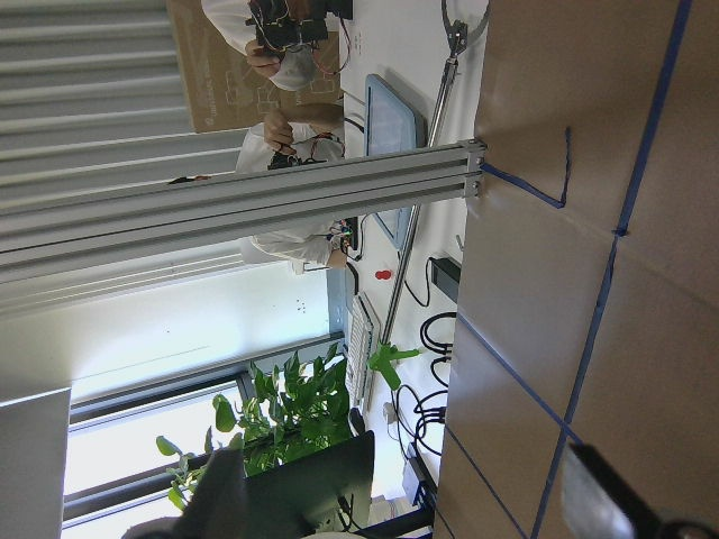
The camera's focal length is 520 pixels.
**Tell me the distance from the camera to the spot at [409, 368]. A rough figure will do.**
Depth: 122 cm.

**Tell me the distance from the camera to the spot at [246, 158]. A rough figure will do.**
Depth: 165 cm.

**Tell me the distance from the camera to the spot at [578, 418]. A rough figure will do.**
Depth: 58 cm.

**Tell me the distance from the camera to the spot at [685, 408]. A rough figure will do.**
Depth: 44 cm.

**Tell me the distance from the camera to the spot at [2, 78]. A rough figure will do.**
Depth: 280 cm.

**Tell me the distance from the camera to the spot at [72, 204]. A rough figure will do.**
Depth: 49 cm.

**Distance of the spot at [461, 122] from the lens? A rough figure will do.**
I'd say 80 cm.

